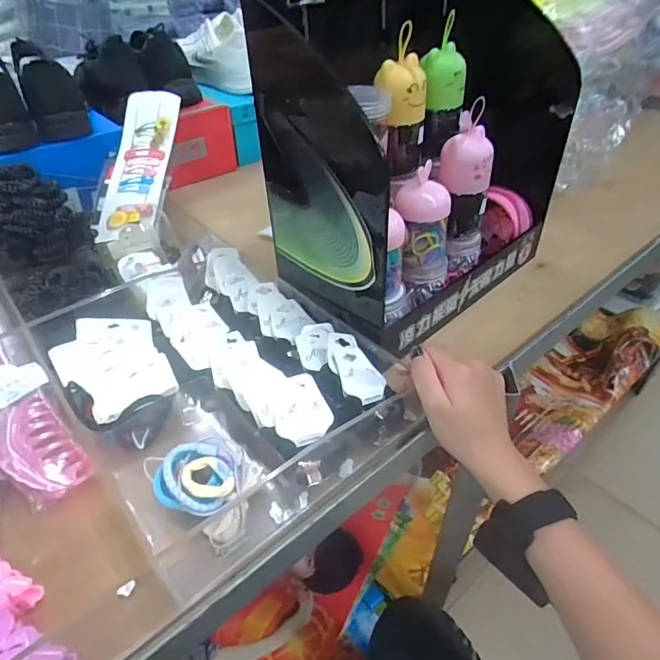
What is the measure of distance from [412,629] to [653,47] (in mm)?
957

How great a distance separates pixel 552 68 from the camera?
0.527 meters

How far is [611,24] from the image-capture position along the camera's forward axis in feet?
2.637

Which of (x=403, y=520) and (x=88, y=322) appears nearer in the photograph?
(x=88, y=322)

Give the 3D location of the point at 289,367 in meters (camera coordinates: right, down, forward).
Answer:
(-0.040, 0.037, 0.461)

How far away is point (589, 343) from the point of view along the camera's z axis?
50.07 inches

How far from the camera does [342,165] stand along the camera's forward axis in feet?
1.181

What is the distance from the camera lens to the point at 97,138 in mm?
716

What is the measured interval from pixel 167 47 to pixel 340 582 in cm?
95.0

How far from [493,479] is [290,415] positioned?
0.163 metres

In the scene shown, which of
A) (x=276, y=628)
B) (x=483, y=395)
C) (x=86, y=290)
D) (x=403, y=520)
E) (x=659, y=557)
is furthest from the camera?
(x=659, y=557)

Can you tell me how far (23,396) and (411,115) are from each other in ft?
1.453

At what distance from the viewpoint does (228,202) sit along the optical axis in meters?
0.778

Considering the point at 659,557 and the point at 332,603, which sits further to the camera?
the point at 659,557

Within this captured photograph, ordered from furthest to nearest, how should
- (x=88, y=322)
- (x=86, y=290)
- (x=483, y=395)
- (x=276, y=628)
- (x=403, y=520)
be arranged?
(x=403, y=520)
(x=276, y=628)
(x=86, y=290)
(x=88, y=322)
(x=483, y=395)

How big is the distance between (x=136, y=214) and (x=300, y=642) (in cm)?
69.1

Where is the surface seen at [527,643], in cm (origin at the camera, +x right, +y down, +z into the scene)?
(24.5, 39.0, 58.4)

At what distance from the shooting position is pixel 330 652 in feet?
2.397

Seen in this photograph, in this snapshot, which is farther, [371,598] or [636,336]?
[636,336]

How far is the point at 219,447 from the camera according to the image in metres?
0.367

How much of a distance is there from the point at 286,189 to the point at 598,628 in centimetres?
40.7

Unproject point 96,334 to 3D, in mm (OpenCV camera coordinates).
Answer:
(-219, 5, 439)

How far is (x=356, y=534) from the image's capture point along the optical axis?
2.873 ft
